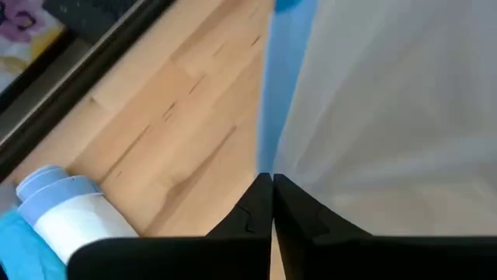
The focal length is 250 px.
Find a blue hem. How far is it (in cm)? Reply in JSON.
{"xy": [280, 85], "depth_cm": 29.2}
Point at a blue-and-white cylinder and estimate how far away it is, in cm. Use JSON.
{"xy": [70, 214], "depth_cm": 24.8}
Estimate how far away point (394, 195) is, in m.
0.262
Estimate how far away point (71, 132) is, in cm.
31.4
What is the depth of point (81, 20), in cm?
53.1
